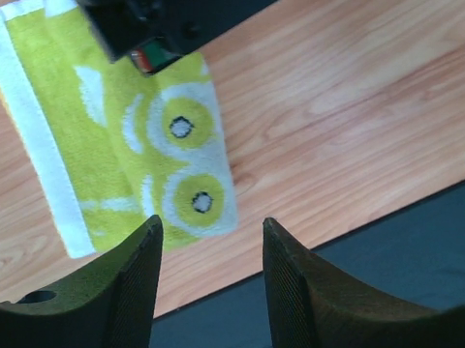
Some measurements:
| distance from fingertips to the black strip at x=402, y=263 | 138 mm |
